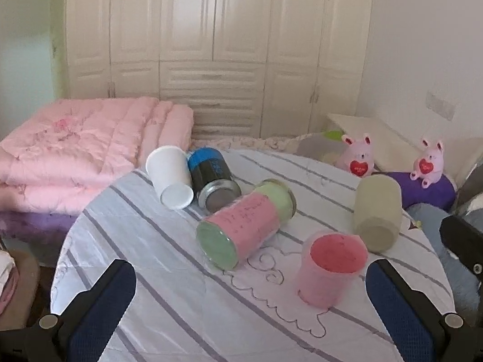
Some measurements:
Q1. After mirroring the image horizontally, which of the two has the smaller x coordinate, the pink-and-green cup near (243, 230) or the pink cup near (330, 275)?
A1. the pink cup

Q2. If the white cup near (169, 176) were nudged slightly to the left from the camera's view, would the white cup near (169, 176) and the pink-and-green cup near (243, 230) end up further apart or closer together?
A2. further apart

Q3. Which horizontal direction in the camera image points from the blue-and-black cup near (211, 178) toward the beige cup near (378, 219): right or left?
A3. right

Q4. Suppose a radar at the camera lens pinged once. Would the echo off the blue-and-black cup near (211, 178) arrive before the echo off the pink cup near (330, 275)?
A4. no

